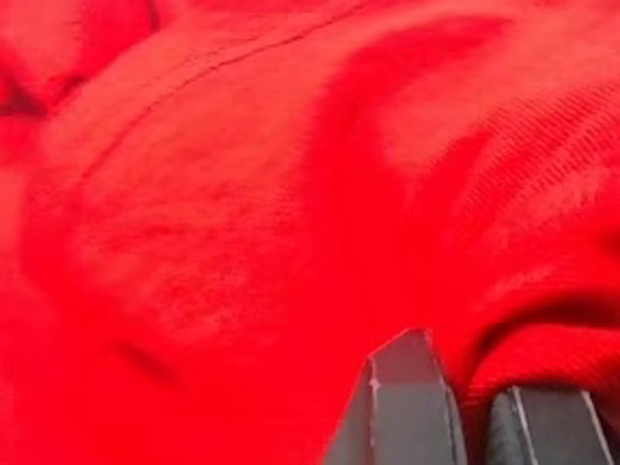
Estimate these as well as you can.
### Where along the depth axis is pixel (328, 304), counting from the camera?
About 11.4 cm.

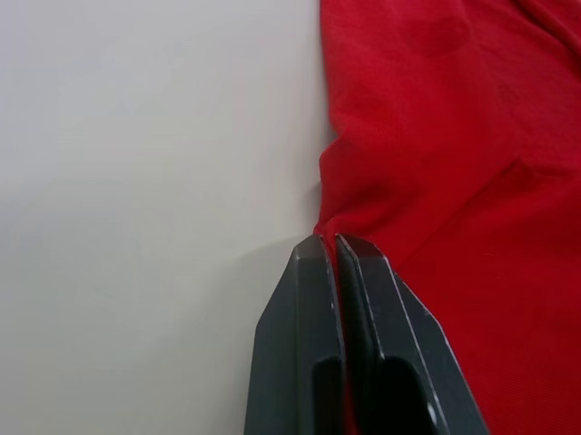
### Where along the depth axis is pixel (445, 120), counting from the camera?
About 12.8 cm.

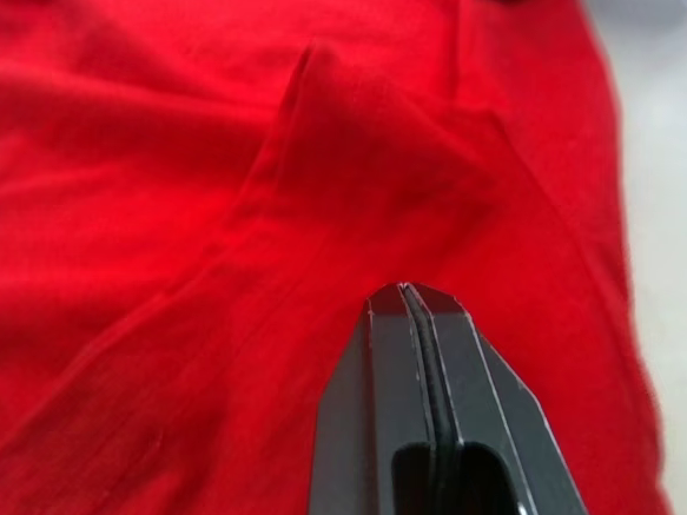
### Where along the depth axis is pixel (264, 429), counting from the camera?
About 8.4 cm.

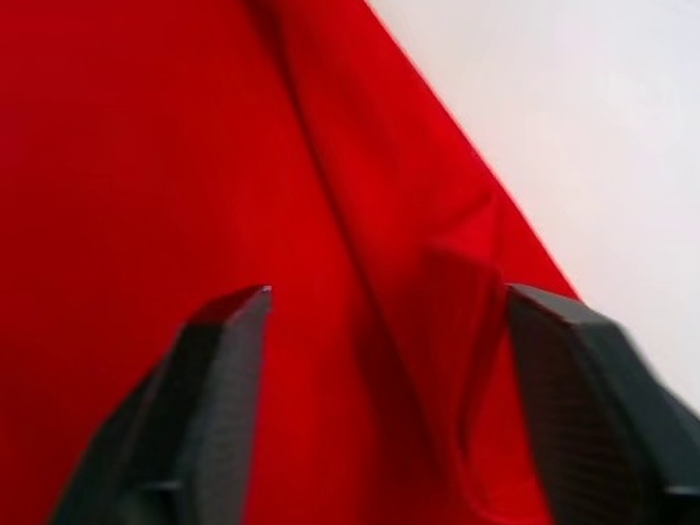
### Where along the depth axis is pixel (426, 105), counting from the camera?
About 16.4 cm.

